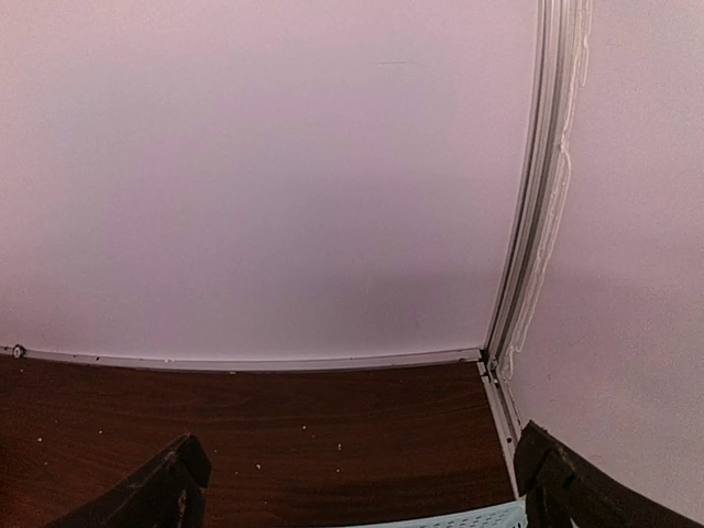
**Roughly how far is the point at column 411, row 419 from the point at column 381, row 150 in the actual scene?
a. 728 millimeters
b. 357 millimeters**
b.

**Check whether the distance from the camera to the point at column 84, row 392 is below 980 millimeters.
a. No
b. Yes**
b.

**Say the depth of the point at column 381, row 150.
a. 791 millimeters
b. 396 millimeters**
b.

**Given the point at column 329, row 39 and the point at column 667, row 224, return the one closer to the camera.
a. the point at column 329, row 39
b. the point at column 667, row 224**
b.

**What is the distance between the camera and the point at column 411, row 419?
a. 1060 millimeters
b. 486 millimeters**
b.

